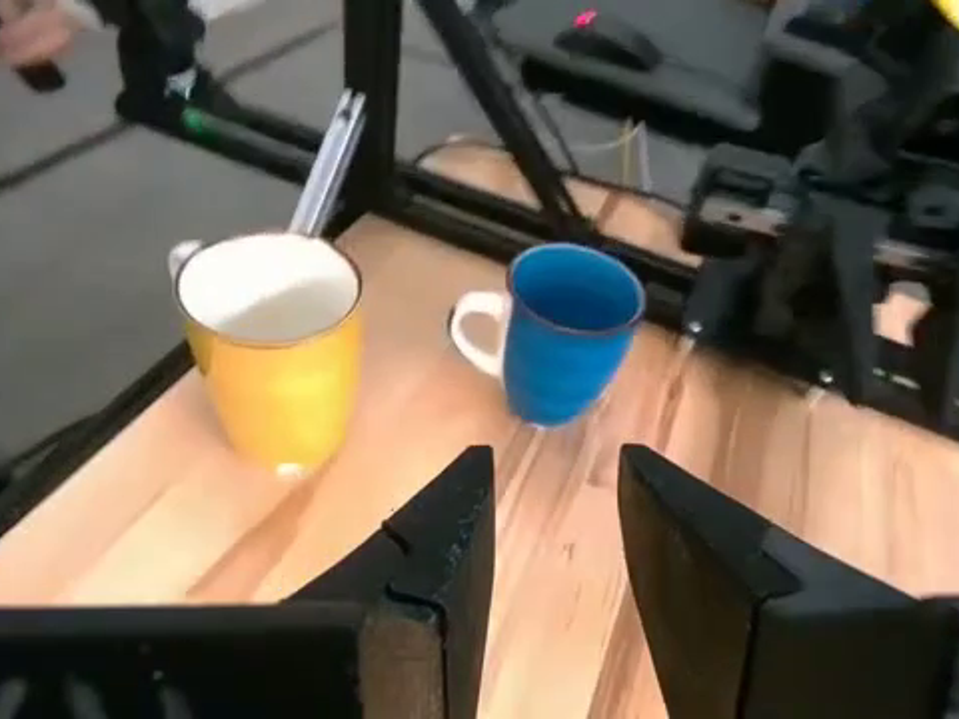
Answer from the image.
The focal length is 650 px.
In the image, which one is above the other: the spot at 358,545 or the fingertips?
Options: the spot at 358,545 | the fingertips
the fingertips
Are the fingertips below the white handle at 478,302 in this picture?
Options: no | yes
yes
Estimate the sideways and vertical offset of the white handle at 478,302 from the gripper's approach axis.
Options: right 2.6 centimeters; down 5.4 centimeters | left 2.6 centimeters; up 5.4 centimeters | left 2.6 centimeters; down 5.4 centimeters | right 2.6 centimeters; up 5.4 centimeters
left 2.6 centimeters; down 5.4 centimeters
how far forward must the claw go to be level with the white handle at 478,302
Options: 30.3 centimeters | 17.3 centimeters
30.3 centimeters
